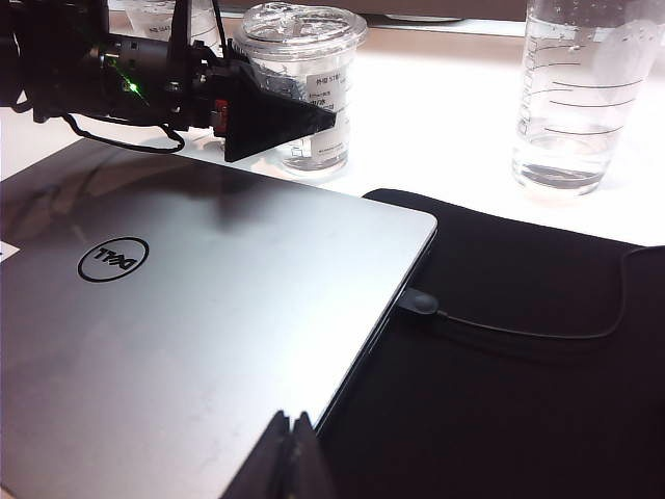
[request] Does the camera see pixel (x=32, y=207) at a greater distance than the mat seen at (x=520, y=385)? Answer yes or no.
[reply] yes
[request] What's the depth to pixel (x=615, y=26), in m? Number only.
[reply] 0.261
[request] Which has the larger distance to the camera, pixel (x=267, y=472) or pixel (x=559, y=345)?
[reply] pixel (x=559, y=345)
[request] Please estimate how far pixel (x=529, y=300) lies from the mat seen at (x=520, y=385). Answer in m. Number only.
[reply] 0.055
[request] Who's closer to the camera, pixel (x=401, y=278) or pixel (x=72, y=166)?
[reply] pixel (x=401, y=278)
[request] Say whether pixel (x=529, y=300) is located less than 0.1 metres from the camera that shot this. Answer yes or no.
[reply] no
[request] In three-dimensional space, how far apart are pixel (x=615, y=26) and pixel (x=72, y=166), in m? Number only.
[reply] 0.378
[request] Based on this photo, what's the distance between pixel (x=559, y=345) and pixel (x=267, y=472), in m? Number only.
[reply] 0.195
